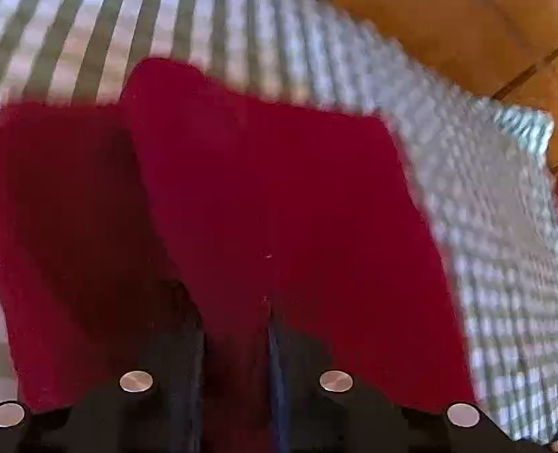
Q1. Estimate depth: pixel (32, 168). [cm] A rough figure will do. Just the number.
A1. 16

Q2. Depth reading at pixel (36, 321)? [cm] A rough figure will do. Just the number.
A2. 13

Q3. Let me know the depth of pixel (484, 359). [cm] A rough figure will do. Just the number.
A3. 33

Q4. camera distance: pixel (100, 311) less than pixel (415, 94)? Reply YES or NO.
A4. YES

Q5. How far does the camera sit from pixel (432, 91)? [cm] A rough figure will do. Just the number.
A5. 50

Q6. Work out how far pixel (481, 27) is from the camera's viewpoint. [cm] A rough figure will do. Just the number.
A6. 53

